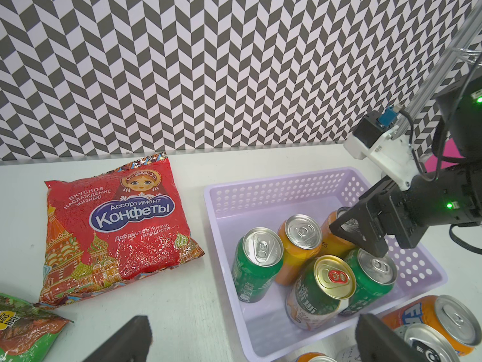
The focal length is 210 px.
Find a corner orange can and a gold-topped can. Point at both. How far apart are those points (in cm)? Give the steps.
Corner orange can: pixel (441, 311), depth ≈ 26.8 cm
Gold-topped can: pixel (325, 284), depth ≈ 27.1 cm
Gap across the image ≈ 14.6 cm
Depth gap = 27.1 − 26.8 = 0.3 cm
Straight-line distance = √(gap across the image² + depth gap²) = √(14.6² + 0.3²) = 14.6 cm
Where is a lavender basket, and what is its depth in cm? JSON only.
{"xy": [246, 205], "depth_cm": 45.0}
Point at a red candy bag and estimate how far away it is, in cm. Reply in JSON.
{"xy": [118, 230], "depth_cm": 33.1}
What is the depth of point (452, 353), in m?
0.21
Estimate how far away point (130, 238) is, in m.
0.33
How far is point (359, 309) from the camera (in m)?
0.32
